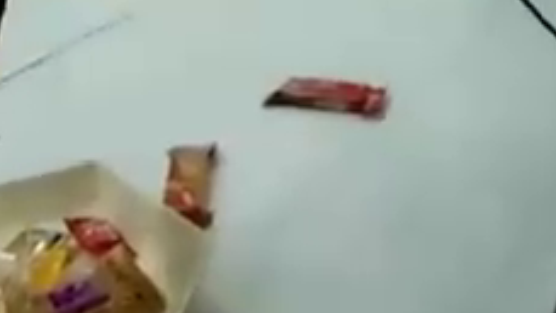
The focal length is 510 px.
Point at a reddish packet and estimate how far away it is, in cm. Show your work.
Pixel: (345, 98)
Edges: (279, 90), (387, 103)
Span in the image = sqrt((387 - 279)^2 + (103 - 90)^2) = 109 px
Physical span: about 8.7 cm
Depth = focal length * physical span / span in the image = 510 * 8.7 / 109 = 40.7 cm
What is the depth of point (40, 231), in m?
0.295
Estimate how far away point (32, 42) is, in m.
0.669
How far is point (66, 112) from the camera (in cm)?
46.3
